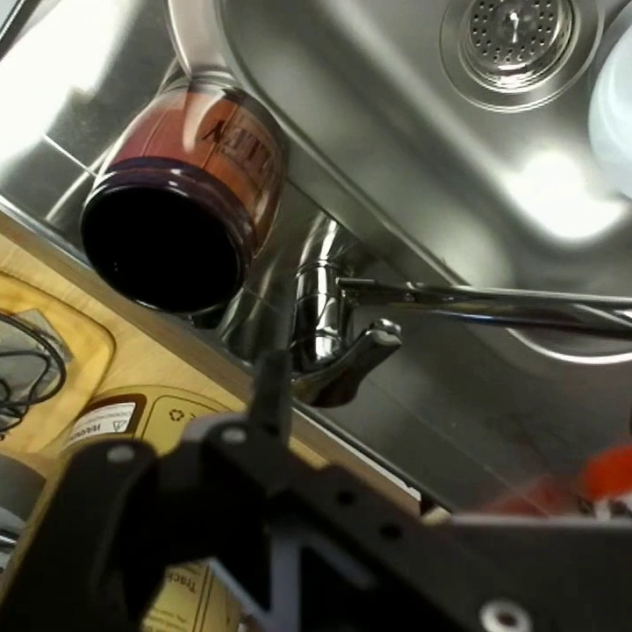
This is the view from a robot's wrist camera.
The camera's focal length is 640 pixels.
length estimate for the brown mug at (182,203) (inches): 5
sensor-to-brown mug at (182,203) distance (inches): 12
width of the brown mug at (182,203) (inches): 3
